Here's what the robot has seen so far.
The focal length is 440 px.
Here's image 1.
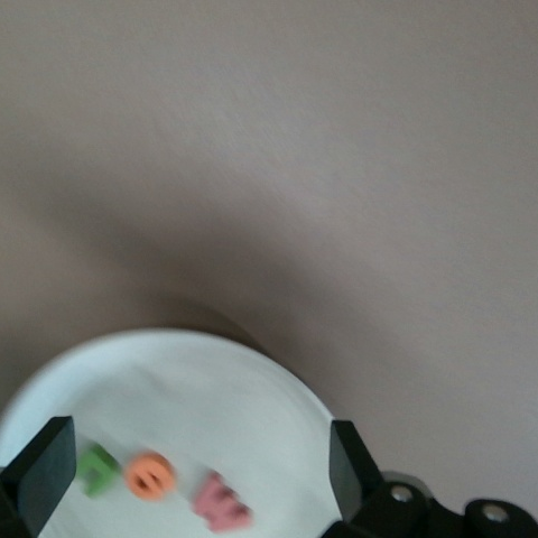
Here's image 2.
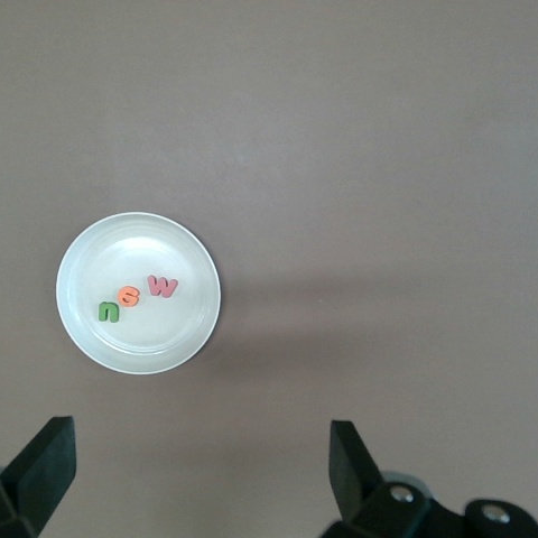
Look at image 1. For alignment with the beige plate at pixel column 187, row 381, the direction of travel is left.
